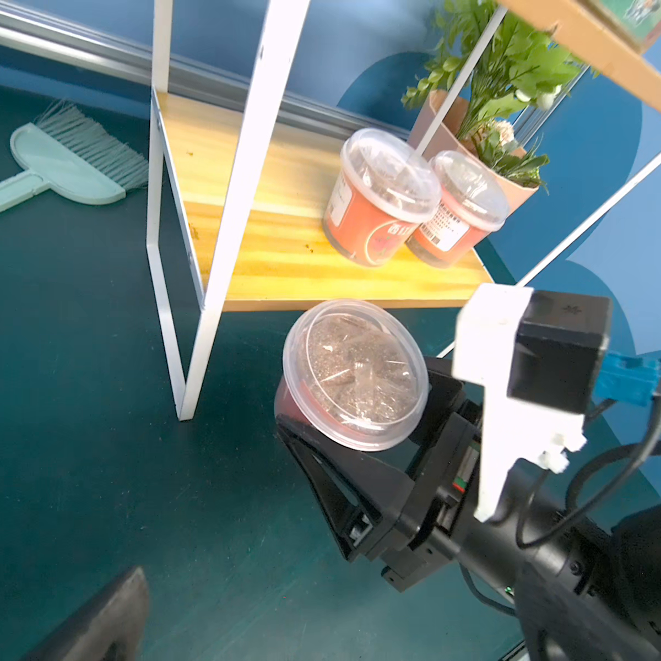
### Hey, is the shelf board at [579, 31] within 10cm of your fingertips right now?
No

